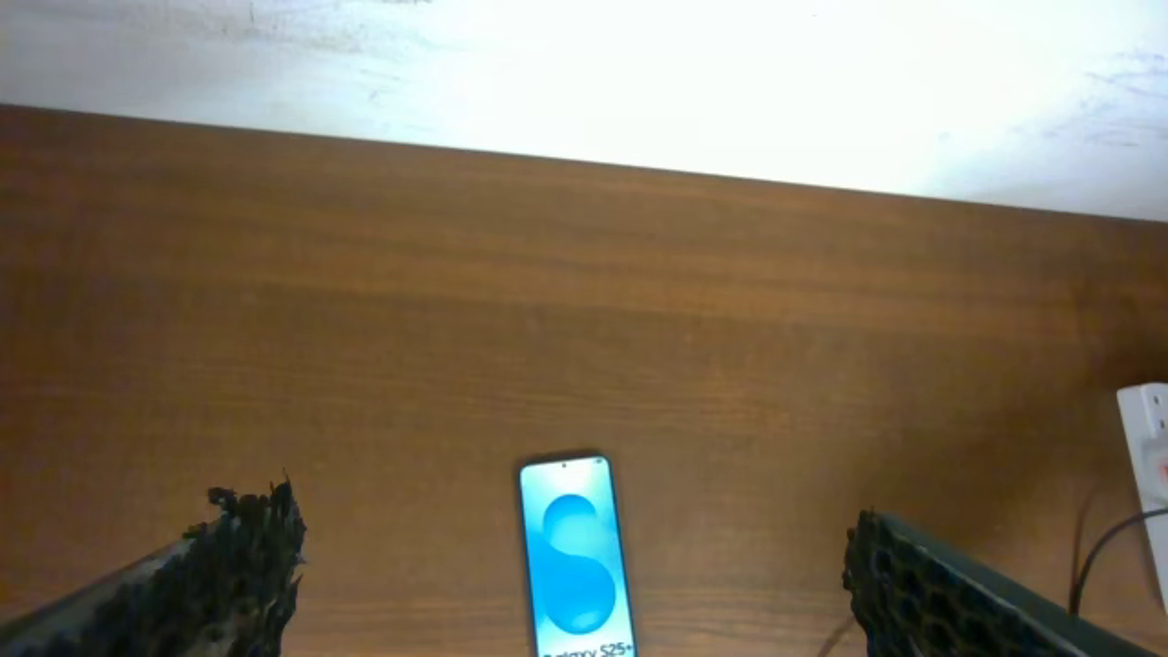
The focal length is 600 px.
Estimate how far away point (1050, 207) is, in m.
0.626
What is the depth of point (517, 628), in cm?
44.5
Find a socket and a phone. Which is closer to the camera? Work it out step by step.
Socket: at (1141, 398), depth ≈ 55.2 cm
Phone: at (581, 610), depth ≈ 44.8 cm
Compare the depths: 44.8 < 55.2
Closer: phone
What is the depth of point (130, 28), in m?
0.424
